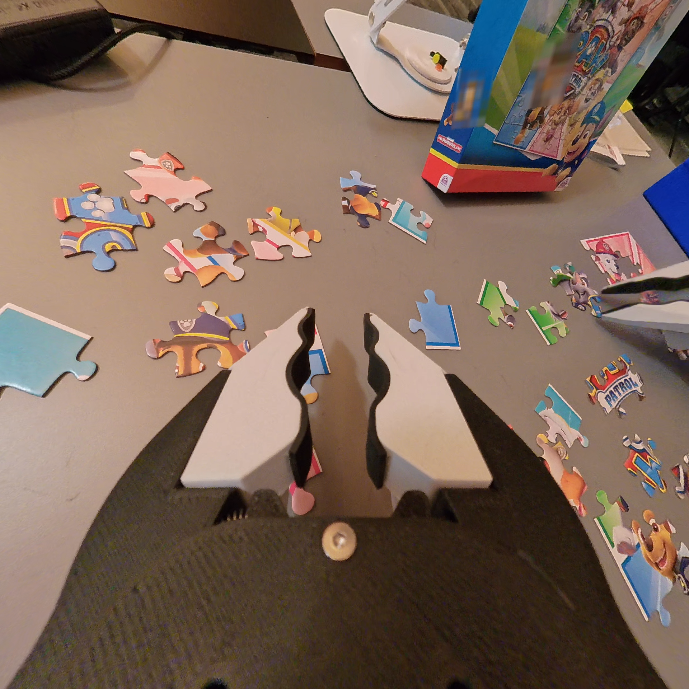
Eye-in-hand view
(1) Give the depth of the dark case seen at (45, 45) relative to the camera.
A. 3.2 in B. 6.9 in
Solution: B
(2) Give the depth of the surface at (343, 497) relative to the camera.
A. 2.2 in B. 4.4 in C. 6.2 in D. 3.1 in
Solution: C
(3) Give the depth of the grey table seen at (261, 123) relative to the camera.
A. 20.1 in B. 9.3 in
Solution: B
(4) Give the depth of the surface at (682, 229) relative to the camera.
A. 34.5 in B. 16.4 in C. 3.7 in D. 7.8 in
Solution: B
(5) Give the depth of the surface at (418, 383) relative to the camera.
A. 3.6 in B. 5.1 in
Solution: A
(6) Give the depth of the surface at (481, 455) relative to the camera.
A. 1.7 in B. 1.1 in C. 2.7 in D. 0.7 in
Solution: C
